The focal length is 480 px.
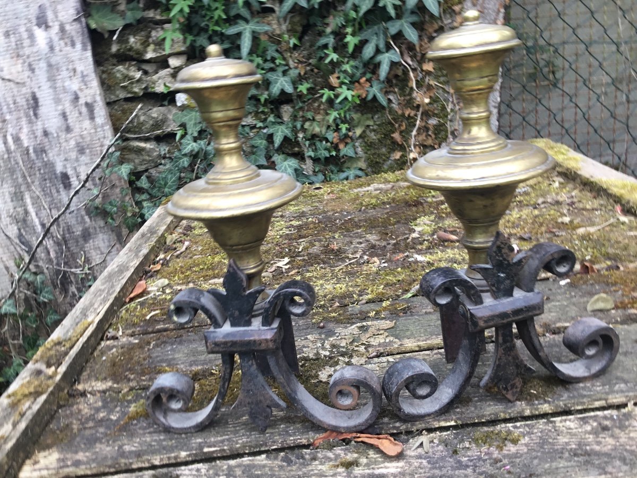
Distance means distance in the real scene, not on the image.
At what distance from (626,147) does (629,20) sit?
1.00 meters

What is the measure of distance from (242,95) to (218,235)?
0.92ft

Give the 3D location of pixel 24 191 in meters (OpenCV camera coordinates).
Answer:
(-1.89, -0.31, 3.09)

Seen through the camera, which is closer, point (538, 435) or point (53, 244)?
point (538, 435)

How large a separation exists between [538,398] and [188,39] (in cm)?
308

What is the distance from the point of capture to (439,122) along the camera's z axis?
3436 millimetres

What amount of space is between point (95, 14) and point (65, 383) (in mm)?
2645

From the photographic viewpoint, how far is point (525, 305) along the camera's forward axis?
37.0 inches

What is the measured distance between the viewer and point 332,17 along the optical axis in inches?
129

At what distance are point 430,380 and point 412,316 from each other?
1.46 ft

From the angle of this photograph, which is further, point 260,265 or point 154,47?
point 154,47

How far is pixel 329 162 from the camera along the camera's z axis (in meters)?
3.61

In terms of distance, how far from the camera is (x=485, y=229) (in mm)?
1001

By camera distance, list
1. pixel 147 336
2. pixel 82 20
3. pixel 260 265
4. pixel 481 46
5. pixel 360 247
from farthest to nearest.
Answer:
pixel 82 20 > pixel 360 247 > pixel 147 336 > pixel 260 265 > pixel 481 46

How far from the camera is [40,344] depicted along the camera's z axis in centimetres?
319

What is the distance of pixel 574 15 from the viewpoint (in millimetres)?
3797

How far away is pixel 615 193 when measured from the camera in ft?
6.31

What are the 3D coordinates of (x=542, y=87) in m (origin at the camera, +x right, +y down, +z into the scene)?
(1.85, -1.25, 3.96)

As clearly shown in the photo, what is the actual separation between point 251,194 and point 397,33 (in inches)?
111

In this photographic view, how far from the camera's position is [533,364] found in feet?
3.53

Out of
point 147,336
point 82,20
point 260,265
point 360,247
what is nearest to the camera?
point 260,265

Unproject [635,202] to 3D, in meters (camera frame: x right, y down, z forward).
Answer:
(1.20, -0.14, 1.81)

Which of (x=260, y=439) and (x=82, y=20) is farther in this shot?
(x=82, y=20)
